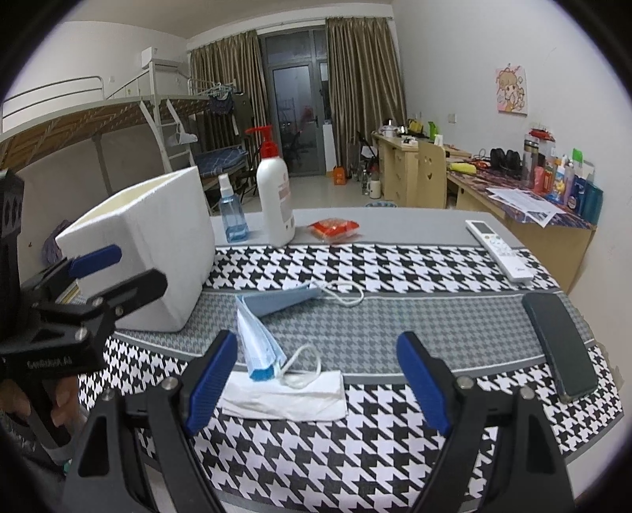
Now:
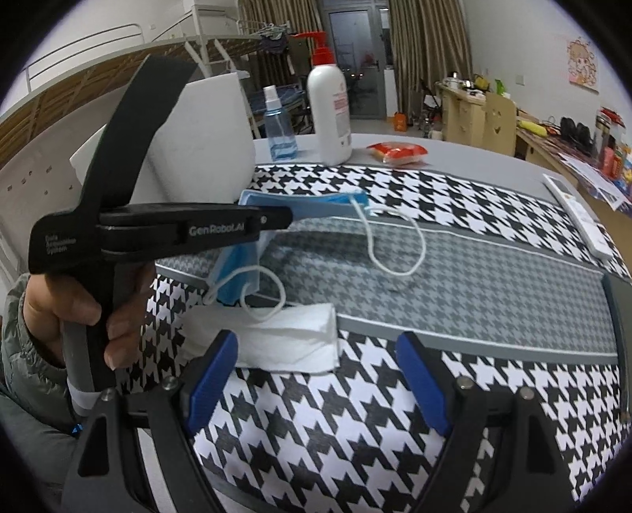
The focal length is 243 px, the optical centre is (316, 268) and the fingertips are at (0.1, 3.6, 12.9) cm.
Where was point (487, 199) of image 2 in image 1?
[411, 259]
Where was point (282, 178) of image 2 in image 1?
[239, 261]
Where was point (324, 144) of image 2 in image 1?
[271, 228]
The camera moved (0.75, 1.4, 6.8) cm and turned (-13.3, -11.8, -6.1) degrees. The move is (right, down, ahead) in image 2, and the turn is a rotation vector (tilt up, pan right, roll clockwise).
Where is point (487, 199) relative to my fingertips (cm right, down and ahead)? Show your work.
Same point in image 1: (411, 259)
Lens distortion: too large to triangulate
Depth by eye ≈ 22.8 cm
Right of the camera ≈ 20.4 cm
Down from the camera ≈ -8.3 cm
Offset = (right, down, depth) - fingertips = (20.4, -8.3, 22.8) - (0.1, 3.6, 12.9) = (20.3, -11.9, 9.9) cm
Between the fingers? no
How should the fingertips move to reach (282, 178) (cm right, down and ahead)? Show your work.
Same point in image 1: (239, 261)
Lens distortion: too large to triangulate
Depth by eye ≈ 31.7 cm
Right of the camera ≈ -4.8 cm
Down from the camera ≈ -12.5 cm
Offset = (right, down, depth) - fingertips = (-4.8, -12.5, 31.7) - (0.1, 3.6, 12.9) = (-4.9, -16.1, 18.8) cm
Between the fingers? no
